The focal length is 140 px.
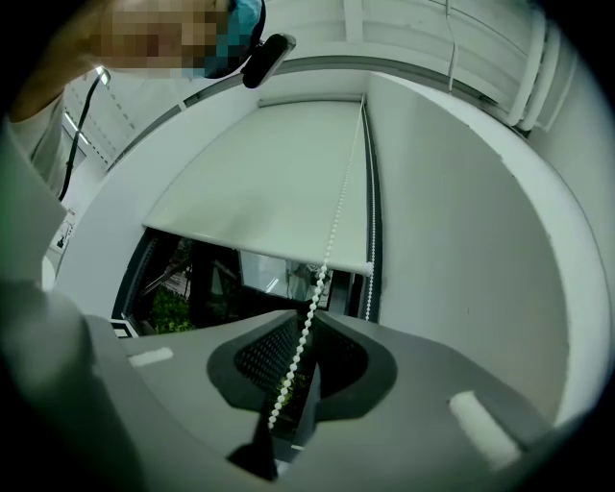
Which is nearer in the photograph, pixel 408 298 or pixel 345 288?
pixel 408 298

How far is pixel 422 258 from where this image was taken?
126 mm

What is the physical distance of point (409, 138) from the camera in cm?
16.3

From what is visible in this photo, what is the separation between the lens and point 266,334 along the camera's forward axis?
2.71 inches

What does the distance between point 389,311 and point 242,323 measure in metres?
0.19

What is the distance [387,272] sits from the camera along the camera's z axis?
0.22m

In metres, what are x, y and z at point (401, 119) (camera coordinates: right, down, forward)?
(0.166, -0.222, 0.188)

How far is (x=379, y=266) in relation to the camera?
0.803ft

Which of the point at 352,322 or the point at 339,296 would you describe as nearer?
the point at 352,322

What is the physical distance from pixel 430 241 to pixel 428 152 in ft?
0.33

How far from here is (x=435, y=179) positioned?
0.357 feet

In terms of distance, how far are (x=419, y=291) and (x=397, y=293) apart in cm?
5.4

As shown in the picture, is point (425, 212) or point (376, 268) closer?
point (425, 212)

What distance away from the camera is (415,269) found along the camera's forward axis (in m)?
0.14

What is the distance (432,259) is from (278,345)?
143 millimetres

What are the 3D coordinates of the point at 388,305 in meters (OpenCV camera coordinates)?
(0.116, 0.091, 0.186)

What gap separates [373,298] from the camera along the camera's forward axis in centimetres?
22.1
